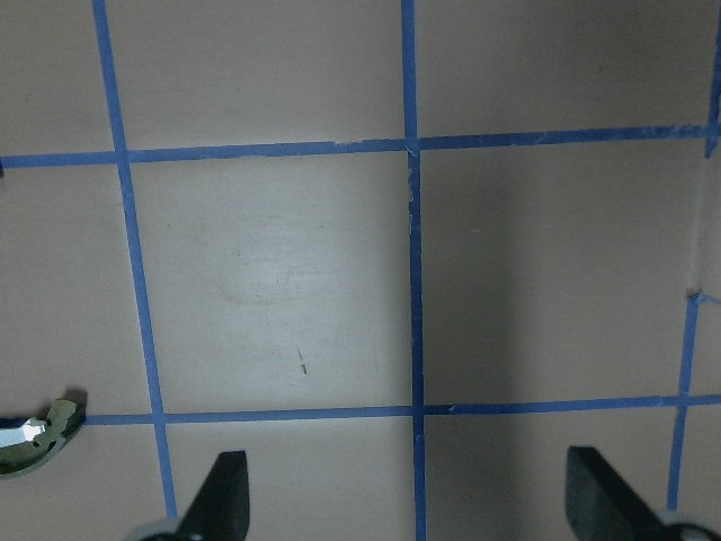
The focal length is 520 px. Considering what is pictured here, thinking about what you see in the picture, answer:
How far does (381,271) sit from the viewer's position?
1.479 feet

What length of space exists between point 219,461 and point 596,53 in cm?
41.1

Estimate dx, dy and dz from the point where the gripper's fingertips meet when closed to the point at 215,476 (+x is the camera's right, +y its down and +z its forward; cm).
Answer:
(-4.9, -0.7, -3.1)

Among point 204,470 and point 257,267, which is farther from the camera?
point 204,470

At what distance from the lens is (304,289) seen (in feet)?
1.495

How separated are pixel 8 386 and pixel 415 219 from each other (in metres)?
0.403

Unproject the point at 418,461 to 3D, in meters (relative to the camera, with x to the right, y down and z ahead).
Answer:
(0.052, 0.179, 0.494)

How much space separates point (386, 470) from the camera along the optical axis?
1.630 ft

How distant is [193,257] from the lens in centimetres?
45.1

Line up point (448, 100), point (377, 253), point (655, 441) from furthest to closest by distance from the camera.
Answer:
point (655, 441)
point (377, 253)
point (448, 100)

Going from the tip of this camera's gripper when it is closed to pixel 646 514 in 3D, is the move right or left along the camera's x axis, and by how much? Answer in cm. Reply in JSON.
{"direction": "right", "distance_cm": 4.8}

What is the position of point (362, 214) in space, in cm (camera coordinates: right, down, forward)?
(-0.1, -4.9, 44.0)

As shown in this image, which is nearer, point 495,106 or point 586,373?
point 495,106

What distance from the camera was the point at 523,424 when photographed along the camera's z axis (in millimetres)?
483

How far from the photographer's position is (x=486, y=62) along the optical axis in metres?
0.410

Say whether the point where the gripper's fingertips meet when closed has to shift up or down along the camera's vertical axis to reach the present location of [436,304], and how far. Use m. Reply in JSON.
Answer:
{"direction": "up", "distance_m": 0.029}

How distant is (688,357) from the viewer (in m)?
0.465

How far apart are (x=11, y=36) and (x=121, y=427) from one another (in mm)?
346

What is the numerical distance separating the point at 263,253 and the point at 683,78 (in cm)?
36.6

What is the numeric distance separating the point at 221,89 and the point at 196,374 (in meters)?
0.250

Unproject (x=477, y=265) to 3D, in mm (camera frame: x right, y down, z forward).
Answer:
(98, -6, 449)

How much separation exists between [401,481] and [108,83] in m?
0.433

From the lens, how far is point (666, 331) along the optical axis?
18.10 inches

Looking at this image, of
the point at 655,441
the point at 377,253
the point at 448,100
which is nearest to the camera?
the point at 448,100

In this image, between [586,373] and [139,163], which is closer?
[139,163]

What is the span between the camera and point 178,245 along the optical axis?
448 mm

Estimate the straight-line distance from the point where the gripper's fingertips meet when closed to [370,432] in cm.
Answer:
34.0
